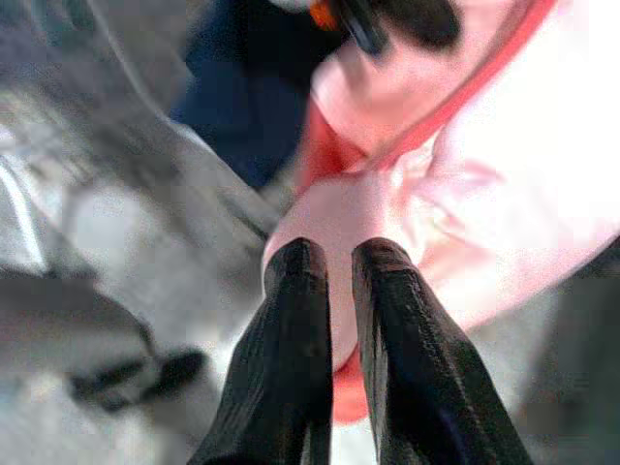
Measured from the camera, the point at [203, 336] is 29.8 in away.
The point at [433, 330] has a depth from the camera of 2.5 in.
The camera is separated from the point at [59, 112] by 40.2 in.
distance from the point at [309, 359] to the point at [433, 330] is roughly 0.8 in
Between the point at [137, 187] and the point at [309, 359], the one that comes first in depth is the point at [309, 359].
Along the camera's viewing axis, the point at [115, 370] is 16.2 in out.
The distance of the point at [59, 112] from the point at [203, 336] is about 29.0 in.
